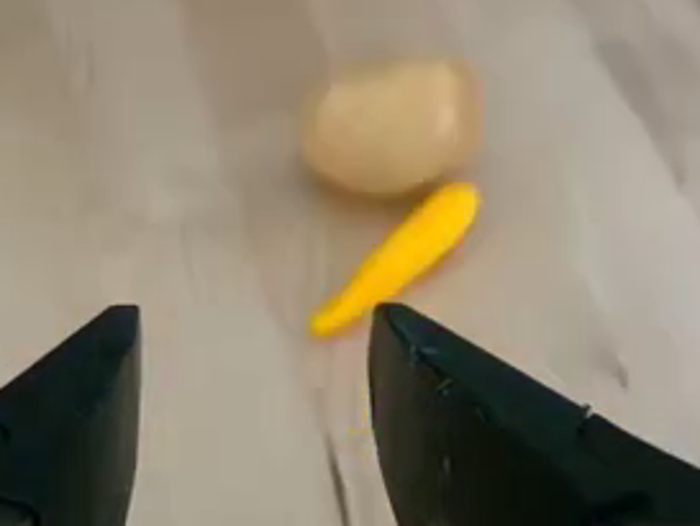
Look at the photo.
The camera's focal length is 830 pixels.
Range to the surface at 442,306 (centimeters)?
around 25.7 cm
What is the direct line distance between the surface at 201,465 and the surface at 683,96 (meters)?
around 0.208 m
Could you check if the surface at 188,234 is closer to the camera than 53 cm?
yes
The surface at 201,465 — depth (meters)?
around 0.224 m
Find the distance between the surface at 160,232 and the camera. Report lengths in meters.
around 0.253 m
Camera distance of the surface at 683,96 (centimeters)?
around 30.9 cm
